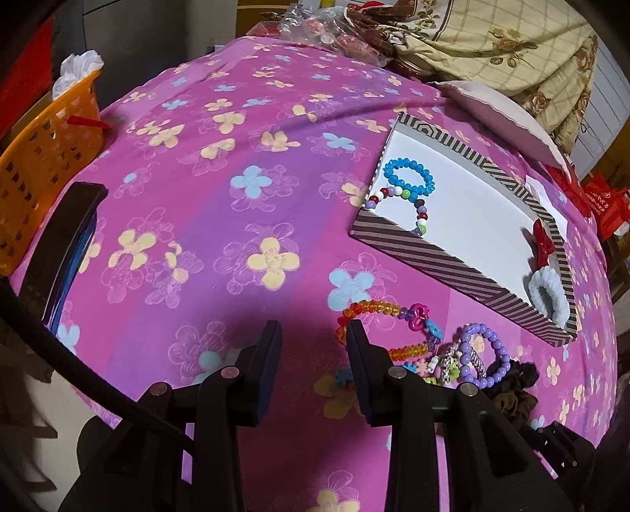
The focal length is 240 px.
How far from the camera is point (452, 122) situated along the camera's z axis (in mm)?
400

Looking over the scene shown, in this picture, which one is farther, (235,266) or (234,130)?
(234,130)

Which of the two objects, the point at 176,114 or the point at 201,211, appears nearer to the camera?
the point at 201,211

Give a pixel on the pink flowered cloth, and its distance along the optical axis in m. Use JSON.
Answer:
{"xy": [236, 177], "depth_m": 0.215}

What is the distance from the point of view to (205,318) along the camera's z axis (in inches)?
6.05

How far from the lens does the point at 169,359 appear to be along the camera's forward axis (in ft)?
0.44

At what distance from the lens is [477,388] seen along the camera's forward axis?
0.205 feet

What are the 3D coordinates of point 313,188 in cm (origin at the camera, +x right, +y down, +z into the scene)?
(-0.2, -7.3, 22.4)

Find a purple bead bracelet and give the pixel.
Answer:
[484,354]

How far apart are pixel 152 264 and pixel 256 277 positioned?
89mm

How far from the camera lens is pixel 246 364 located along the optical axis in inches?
3.31

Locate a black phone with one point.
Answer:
[63,244]

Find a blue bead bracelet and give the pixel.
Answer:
(409, 177)

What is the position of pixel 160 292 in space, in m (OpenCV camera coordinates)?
(-0.117, 0.021, 0.155)

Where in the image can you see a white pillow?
(503, 114)

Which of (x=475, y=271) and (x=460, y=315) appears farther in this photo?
(x=460, y=315)

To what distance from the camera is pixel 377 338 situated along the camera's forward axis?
0.17 m

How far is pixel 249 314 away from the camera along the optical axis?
16.1 cm

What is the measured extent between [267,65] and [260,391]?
0.56 metres

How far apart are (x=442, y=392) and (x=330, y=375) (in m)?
0.09

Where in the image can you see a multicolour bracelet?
(398,196)

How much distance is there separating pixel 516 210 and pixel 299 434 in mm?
423

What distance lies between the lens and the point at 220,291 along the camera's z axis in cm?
16.5
